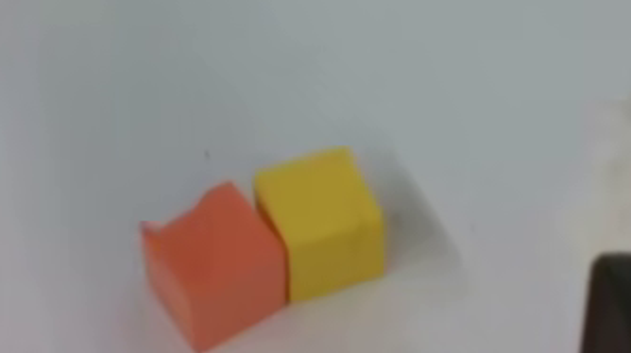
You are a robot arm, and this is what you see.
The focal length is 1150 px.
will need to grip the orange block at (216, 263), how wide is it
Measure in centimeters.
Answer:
about 4.6 centimeters
